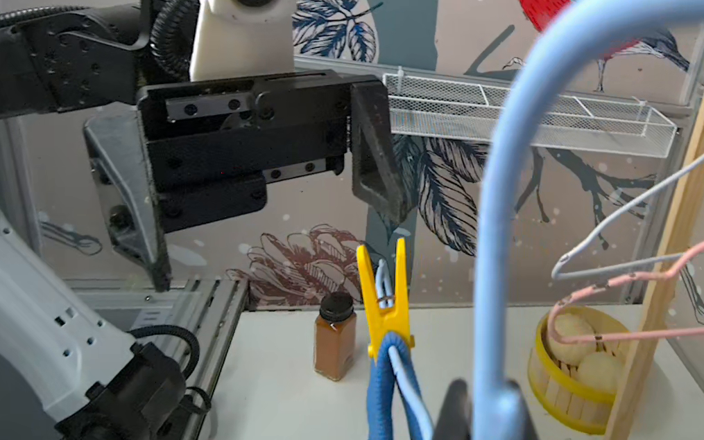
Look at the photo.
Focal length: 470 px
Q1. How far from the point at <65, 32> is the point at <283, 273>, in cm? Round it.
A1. 58

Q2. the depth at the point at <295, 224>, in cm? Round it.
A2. 83

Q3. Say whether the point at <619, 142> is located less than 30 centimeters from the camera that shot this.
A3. no

